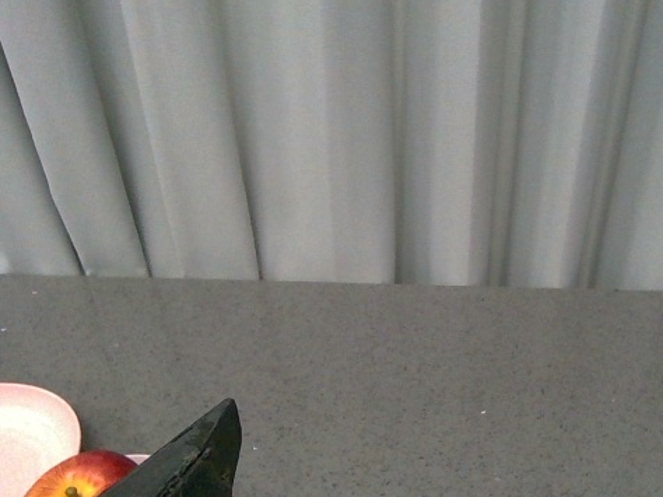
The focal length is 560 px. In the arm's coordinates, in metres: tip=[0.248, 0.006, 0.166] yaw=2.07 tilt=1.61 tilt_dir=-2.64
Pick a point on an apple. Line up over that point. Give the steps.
Apple: at (67, 496)
Spot straight below the gripper: below the picture
Error right in the picture: about -0.202 m
Error up in the picture: about 0.135 m
Picture right, in the arm's axes = (cos(yaw), sin(yaw)) = (cos(2.07), sin(2.07)) = (-0.479, 0.878)
Picture up, in the arm's axes = (-sin(yaw), cos(yaw)) = (-0.878, -0.479)
Move = error right * picture right + error up * picture up = -0.202 * (-0.479, 0.878) + 0.135 * (-0.878, -0.479) = (-0.022, -0.242) m
Target = tip + move = (0.248, 0.006) + (-0.022, -0.242) = (0.226, -0.236) m
Length of the move = sqrt((-0.022)^2 + (-0.242)^2) = 0.243 m
Already lined up (within 0.02 m)? 0.243 >= 0.02, so no
